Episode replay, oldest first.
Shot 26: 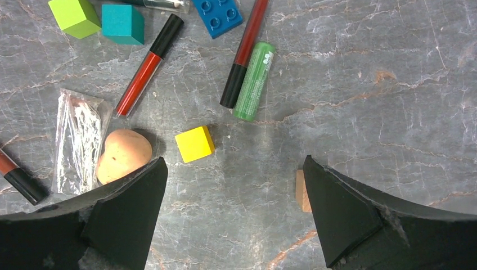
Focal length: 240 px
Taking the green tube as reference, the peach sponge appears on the left side in the photo.
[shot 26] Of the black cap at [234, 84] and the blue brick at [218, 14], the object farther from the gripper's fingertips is the blue brick.
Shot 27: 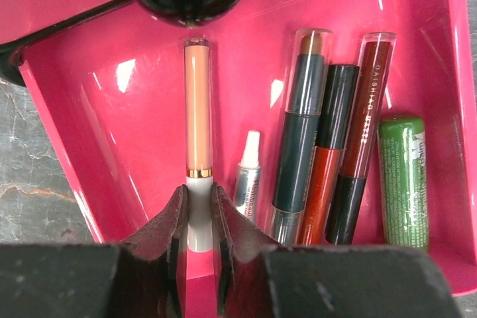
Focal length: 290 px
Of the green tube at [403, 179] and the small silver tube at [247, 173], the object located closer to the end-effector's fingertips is the small silver tube.
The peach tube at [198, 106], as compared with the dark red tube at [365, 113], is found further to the left in the image.
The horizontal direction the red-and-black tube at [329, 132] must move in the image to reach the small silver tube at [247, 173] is left.
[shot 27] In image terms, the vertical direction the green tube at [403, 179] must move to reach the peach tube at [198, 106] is up.
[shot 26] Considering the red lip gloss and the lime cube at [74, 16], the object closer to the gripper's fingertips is the red lip gloss.
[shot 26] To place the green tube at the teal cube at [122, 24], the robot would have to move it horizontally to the left in the image.
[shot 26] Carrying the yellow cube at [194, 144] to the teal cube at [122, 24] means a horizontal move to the left in the frame.
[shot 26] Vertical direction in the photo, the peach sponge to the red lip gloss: up.
